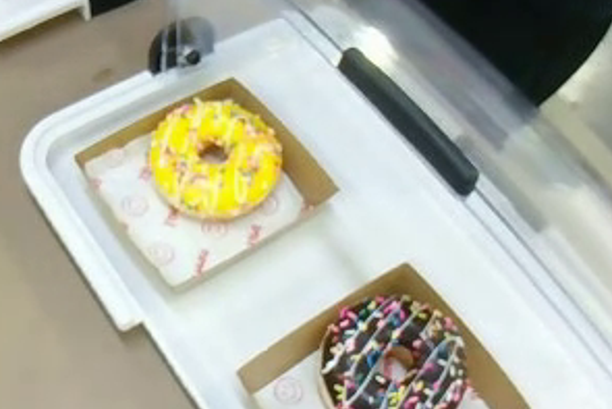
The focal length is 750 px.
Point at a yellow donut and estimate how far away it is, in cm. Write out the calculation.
Position in the image: (216, 158)
Edges: (150, 159), (281, 159)
Apparent size = 281 − 150 = 131 px
Actual size ≈ 9.2 cm
Distance = focal length × actual size ÷ apparent size = 750 × 9.2 ÷ 131 = 52.7 cm
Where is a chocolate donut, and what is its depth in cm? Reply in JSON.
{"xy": [393, 353], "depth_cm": 44.8}
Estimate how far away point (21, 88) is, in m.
0.597
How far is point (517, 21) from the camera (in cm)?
66.1
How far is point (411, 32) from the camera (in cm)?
38.9
